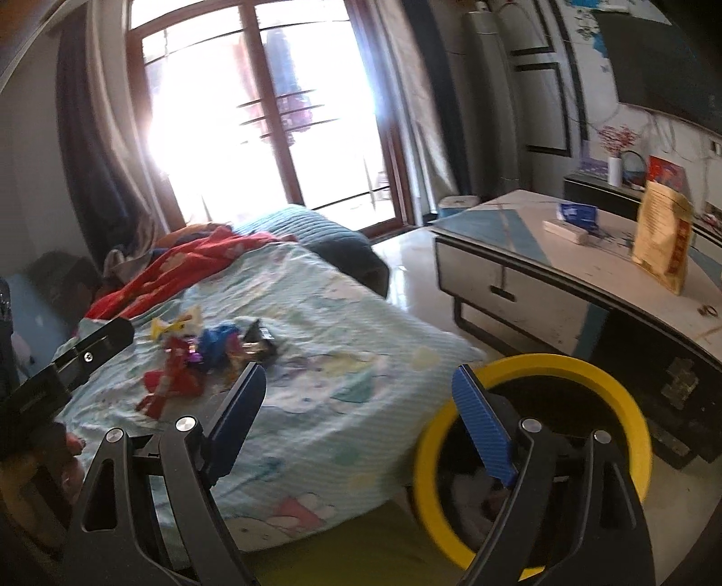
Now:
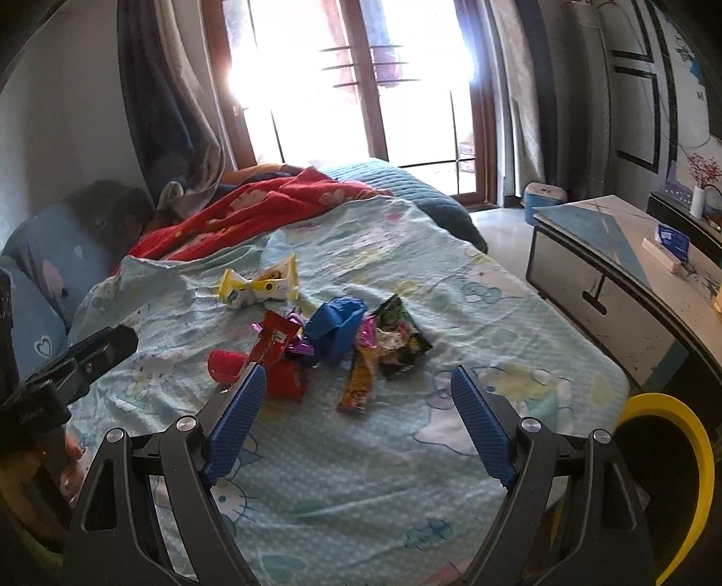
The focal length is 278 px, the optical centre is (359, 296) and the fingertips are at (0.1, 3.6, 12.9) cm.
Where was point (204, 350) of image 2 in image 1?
[143, 377]
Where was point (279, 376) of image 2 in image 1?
[182, 379]
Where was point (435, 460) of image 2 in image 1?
[270, 418]
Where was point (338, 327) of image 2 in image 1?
[214, 342]
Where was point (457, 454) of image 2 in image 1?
[286, 413]
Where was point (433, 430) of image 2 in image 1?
[273, 400]
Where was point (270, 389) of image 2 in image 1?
[177, 388]
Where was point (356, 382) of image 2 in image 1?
[229, 376]
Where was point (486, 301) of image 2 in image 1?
[332, 309]
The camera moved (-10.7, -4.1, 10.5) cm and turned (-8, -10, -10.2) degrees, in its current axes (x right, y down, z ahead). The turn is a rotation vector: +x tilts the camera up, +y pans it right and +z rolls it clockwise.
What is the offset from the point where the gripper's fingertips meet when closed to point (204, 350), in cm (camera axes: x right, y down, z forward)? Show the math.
Match in image 1: (143, 377)
Lens distortion: too large to triangulate
Depth ≈ 28.1 cm
Right of the camera ≈ -18.0 cm
Down from the camera ≈ 6.3 cm
Offset = (right, down, depth) - fingertips = (-18.0, 6.3, 28.1) - (0.1, 3.6, 12.9) = (-18.1, 2.7, 15.2) cm
Is that point where the fingertips would close? no
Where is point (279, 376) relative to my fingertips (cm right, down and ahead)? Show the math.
Match in image 1: (182, 379)
Lens distortion: too large to triangulate
Depth ≈ 21.1 cm
Right of the camera ≈ -6.5 cm
Down from the camera ≈ 6.5 cm
Offset = (right, down, depth) - fingertips = (-6.5, 6.5, 21.1) - (0.1, 3.6, 12.9) = (-6.6, 2.9, 8.2) cm
Is that point where the fingertips would close? no
